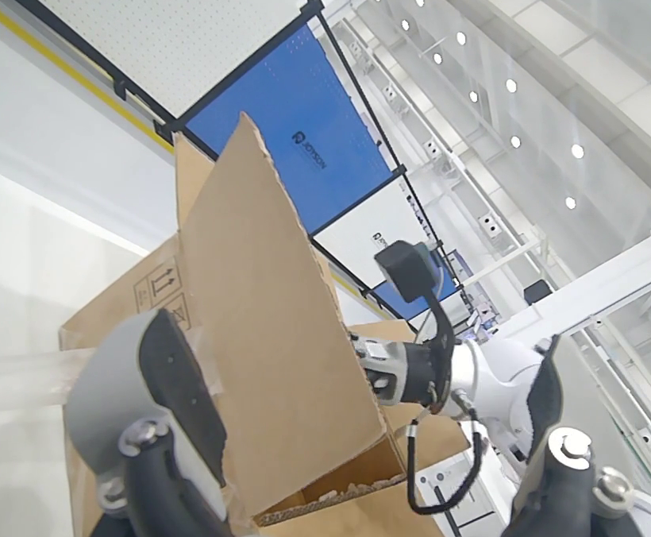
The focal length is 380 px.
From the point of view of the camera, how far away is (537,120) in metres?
5.987

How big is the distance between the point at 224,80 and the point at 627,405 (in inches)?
295.57

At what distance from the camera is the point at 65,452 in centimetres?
30.2

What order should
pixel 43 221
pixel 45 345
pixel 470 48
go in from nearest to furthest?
pixel 45 345 → pixel 43 221 → pixel 470 48

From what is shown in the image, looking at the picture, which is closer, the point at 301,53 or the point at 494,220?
the point at 301,53

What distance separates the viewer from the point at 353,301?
3.949 meters

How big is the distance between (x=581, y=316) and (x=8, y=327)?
5873mm

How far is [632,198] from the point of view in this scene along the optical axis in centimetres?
496.1

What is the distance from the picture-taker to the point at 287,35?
225.2 centimetres

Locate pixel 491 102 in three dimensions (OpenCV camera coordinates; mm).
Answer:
(2942, -2953, 6871)

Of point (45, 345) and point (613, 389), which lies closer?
point (45, 345)

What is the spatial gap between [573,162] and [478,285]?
2.404 m

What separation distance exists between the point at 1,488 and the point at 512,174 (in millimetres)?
7732

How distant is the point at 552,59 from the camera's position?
5.430m

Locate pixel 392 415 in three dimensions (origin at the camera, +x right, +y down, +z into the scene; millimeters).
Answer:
(93, 203, 499)

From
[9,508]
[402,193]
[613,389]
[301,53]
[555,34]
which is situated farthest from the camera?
[613,389]

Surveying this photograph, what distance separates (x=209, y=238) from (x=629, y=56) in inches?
254.59

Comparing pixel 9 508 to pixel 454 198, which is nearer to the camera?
pixel 9 508

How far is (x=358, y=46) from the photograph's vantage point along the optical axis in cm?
735.0

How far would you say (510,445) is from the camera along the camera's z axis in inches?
12.94

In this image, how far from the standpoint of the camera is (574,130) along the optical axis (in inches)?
216.31

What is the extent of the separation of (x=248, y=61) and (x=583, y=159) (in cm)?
534.3

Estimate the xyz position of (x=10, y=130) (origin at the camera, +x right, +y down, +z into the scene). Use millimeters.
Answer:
(-1090, -474, 1420)
